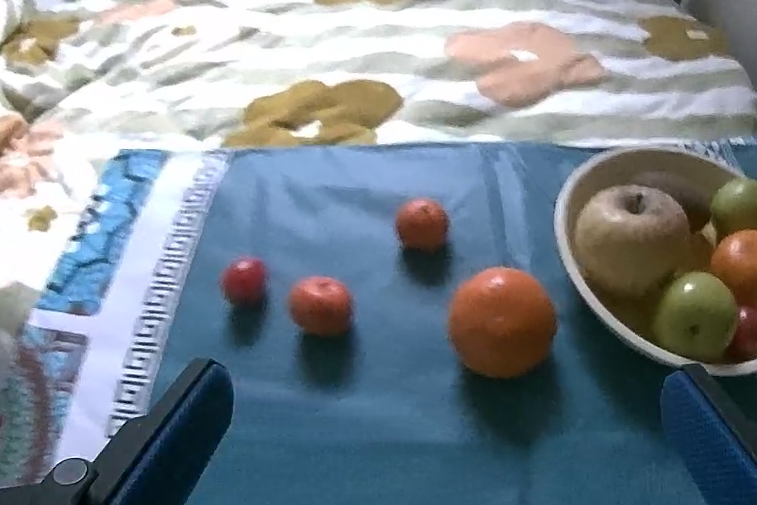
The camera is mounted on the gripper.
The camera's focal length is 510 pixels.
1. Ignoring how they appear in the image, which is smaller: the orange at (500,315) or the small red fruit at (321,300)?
small red fruit
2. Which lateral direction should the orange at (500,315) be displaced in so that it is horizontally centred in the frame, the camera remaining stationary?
left
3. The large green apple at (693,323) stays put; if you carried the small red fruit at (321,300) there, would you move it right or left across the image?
right
